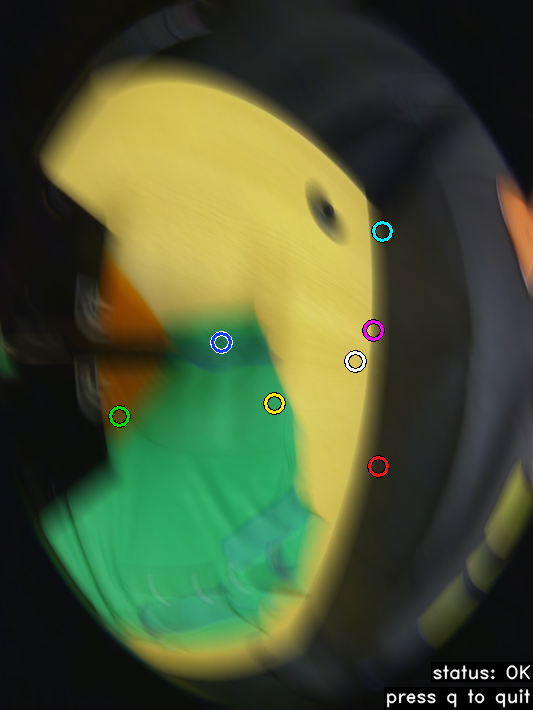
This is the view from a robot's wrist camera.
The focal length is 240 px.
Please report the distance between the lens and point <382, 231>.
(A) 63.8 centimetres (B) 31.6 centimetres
(B)
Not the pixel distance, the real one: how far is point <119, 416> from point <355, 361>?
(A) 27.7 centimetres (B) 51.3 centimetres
(A)
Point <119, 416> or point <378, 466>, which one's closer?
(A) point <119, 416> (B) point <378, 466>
(A)
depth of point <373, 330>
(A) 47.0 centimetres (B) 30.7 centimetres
(B)
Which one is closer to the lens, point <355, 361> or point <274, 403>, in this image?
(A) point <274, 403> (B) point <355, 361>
(A)
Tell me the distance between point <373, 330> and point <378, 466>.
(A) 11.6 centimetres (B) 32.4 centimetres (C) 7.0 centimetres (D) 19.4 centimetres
(D)
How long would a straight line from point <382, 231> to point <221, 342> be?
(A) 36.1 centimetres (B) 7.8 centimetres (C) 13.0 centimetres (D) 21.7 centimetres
(A)
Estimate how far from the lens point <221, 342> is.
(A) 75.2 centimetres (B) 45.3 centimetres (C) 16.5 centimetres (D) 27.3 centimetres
(C)
